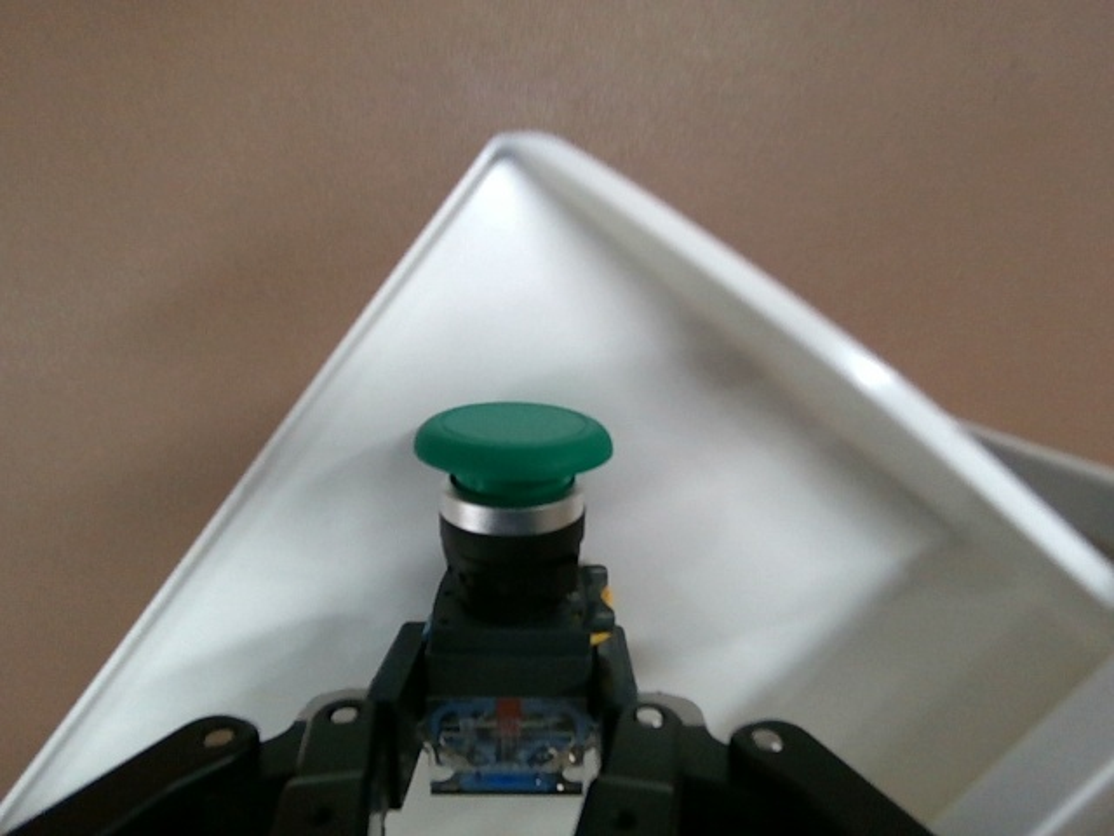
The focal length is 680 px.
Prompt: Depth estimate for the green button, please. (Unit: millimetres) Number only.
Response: 125

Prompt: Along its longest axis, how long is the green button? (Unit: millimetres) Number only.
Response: 38

